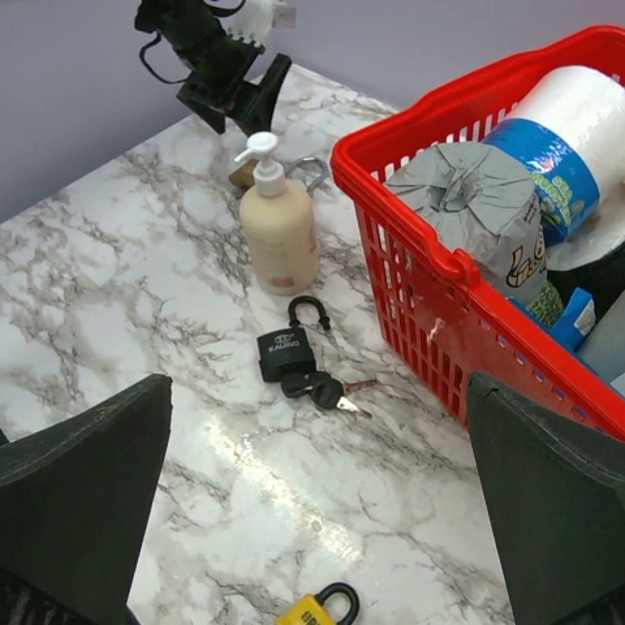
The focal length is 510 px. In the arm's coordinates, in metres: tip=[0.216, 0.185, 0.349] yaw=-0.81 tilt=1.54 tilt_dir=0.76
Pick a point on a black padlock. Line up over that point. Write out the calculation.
Black padlock: at (287, 354)
Going straight down, the gripper lands at: (354, 595)
Offset right in the image ≈ -0.062 m
Offset up in the image ≈ 0.218 m
Image right, in the arm's axes = (cos(yaw), sin(yaw)) = (cos(-0.81), sin(-0.81)) = (0.689, -0.724)
Image up, in the arm's axes = (-sin(yaw), cos(yaw)) = (0.724, 0.689)
Move = offset right * image right + offset up * image up = -0.062 * (0.689, -0.724) + 0.218 * (0.724, 0.689) = (0.115, 0.195) m
Target = tip + move = (0.216, 0.185) + (0.115, 0.195) = (0.331, 0.380) m
Distance to move = sqrt(0.115^2 + 0.195^2) = 0.226 m
Lined up to begin with (within 0.02 m)? 0.226 >= 0.02, so no
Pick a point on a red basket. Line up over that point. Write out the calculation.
Red basket: at (445, 322)
Going straight down, the gripper lands at: (354, 595)
Offset right in the image ≈ 0.077 m
Offset up in the image ≈ 0.157 m
Image right, in the arm's axes = (cos(yaw), sin(yaw)) = (cos(-0.81), sin(-0.81)) = (0.689, -0.724)
Image up, in the arm's axes = (-sin(yaw), cos(yaw)) = (0.724, 0.689)
Move = offset right * image right + offset up * image up = 0.077 * (0.689, -0.724) + 0.157 * (0.724, 0.689) = (0.167, 0.052) m
Target = tip + move = (0.216, 0.185) + (0.167, 0.052) = (0.383, 0.237) m
Distance to move = sqrt(0.167^2 + 0.052^2) = 0.175 m
Lined up to begin with (within 0.02 m)? 0.175 >= 0.02, so no
